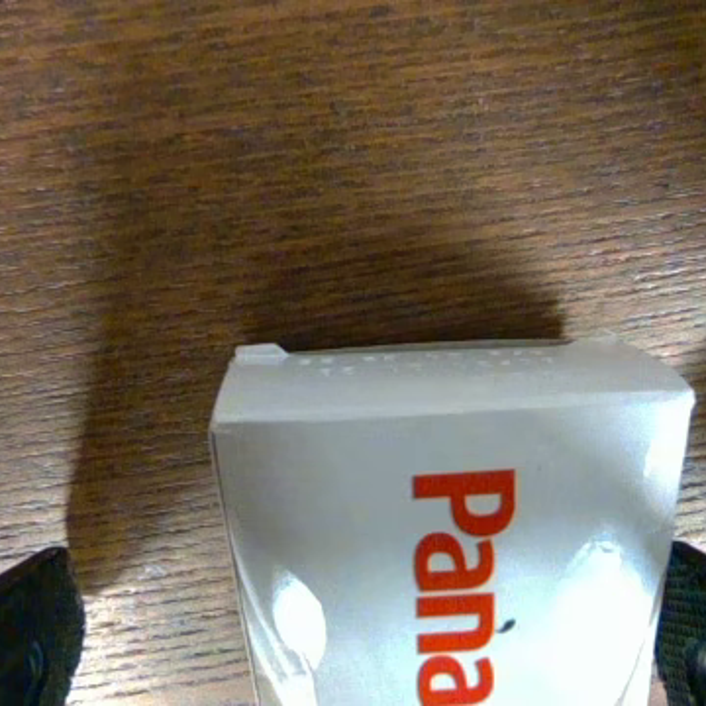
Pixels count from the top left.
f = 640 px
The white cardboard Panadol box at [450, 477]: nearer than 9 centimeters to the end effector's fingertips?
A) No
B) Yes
B
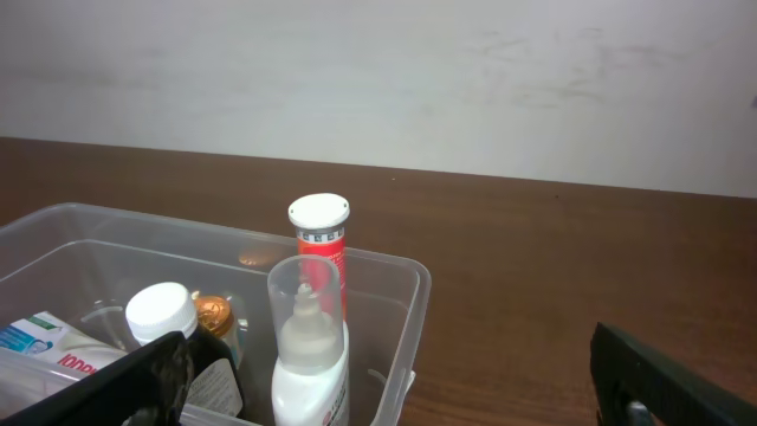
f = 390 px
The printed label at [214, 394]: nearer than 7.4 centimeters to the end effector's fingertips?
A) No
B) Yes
A
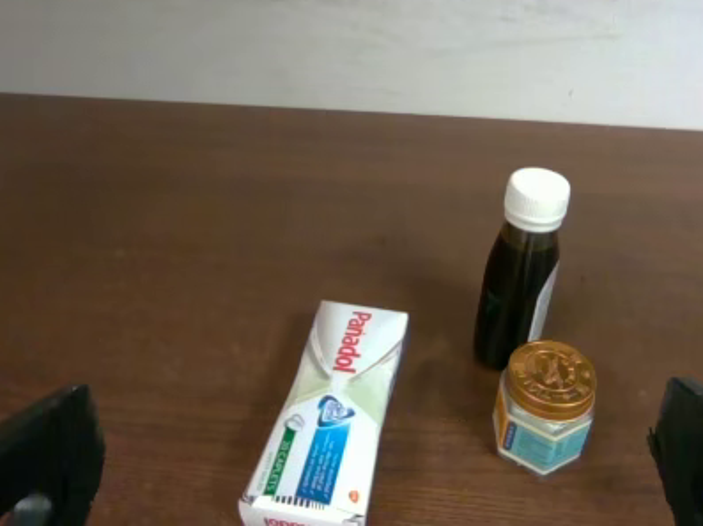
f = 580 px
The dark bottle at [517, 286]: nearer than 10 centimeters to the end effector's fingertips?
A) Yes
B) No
B
